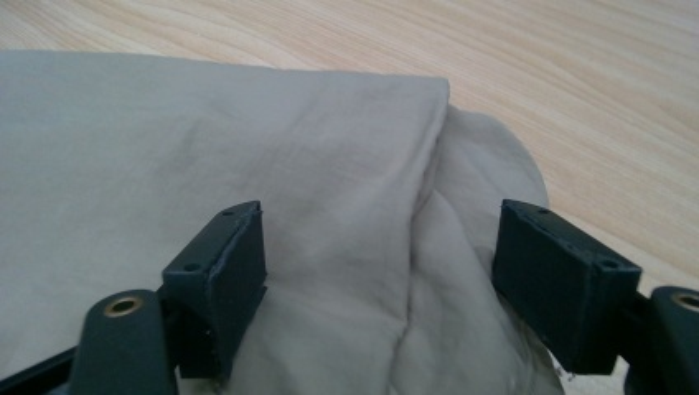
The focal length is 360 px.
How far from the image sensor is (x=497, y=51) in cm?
22.6

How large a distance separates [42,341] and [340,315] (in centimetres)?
8.0

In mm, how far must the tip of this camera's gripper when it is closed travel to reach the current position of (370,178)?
38

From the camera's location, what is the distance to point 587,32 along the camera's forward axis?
24.6 cm

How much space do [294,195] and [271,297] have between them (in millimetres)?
49

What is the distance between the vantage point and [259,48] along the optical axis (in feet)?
0.704

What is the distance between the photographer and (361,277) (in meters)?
0.112

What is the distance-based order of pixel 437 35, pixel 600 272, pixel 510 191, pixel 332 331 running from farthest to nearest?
pixel 437 35 → pixel 510 191 → pixel 332 331 → pixel 600 272

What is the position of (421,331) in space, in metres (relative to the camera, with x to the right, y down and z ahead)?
(0.020, 0.038, 0.100)

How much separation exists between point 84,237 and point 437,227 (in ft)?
0.427

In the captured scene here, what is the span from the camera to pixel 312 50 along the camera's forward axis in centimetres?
21.6

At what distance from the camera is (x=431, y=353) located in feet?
0.311

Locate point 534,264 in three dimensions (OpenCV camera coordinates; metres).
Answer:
(0.045, 0.016, 0.086)

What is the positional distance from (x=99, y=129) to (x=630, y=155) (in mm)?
264

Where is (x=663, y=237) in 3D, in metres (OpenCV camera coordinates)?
(0.137, 0.018, 0.154)

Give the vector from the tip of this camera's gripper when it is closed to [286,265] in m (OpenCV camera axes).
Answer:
(-0.029, 0.016, 0.006)

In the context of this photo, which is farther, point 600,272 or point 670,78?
point 670,78

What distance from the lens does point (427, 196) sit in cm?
14.2

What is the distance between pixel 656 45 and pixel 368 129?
224 mm

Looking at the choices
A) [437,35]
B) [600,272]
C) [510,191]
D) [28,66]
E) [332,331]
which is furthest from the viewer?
[437,35]

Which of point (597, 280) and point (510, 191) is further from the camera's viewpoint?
point (510, 191)

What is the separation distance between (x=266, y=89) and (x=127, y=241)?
0.312 feet

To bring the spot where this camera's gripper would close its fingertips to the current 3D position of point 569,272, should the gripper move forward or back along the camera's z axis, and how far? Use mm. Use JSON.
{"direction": "back", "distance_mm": 37}

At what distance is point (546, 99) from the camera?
203 millimetres

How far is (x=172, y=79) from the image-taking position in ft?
0.613

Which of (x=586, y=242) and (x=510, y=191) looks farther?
(x=510, y=191)

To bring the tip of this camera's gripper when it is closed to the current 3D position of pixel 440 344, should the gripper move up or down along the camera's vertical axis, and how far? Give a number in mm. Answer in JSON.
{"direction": "down", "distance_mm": 33}
